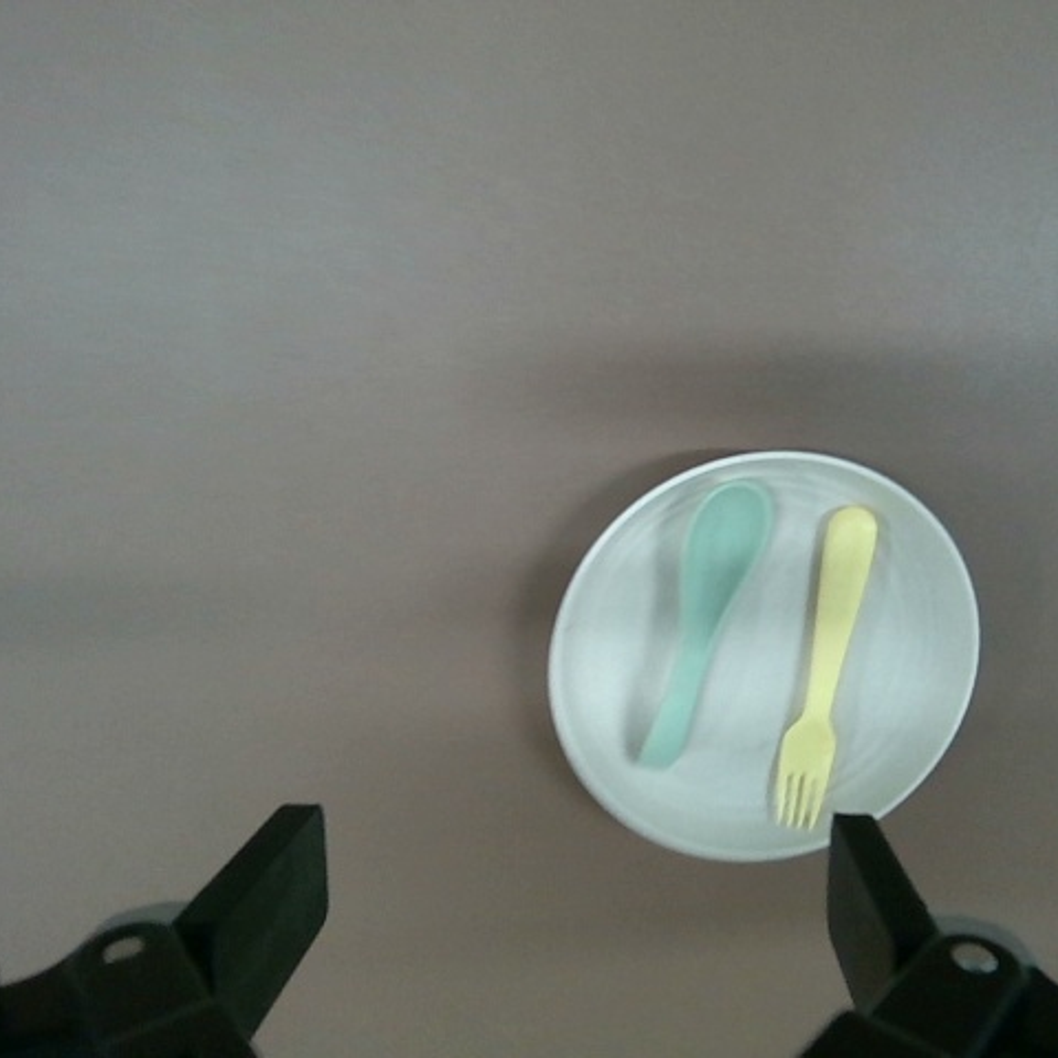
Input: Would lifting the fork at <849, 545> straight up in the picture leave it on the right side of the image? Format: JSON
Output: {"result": "yes"}
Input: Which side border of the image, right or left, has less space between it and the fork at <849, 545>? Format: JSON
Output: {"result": "right"}
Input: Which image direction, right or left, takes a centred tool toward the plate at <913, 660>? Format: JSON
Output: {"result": "right"}
